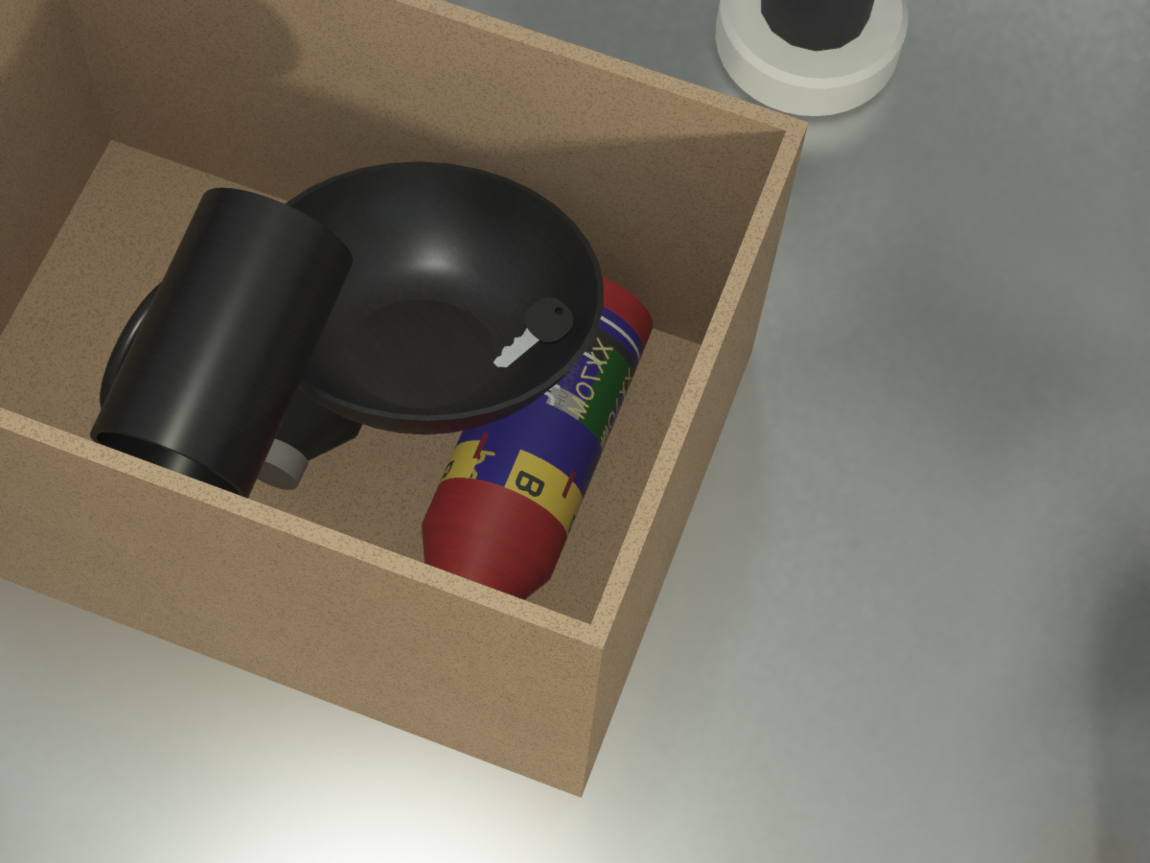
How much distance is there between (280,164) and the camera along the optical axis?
3.593 feet

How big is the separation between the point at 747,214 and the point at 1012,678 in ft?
0.887

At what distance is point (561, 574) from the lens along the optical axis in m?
1.042

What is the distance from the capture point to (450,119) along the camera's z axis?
39.12 inches

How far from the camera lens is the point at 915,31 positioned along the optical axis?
1195 mm

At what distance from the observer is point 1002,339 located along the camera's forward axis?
111.1 centimetres

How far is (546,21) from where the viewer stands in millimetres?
1188

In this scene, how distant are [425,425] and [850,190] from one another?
1.162ft

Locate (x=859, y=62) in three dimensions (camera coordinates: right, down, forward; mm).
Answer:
(157, -204, 1141)

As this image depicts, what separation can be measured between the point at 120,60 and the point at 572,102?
0.264m

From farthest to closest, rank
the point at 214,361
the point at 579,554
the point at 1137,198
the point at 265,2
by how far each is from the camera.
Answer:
the point at 1137,198
the point at 579,554
the point at 265,2
the point at 214,361

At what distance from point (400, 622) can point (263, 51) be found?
309mm

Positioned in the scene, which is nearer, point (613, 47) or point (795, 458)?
point (795, 458)

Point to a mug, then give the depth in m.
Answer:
(222, 340), 0.843 m

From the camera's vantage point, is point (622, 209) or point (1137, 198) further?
point (1137, 198)

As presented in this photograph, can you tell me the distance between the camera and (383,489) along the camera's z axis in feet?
3.472

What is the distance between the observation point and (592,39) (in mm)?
1184

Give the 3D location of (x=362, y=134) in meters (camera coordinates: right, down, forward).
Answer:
(-0.107, -0.149, 1.037)
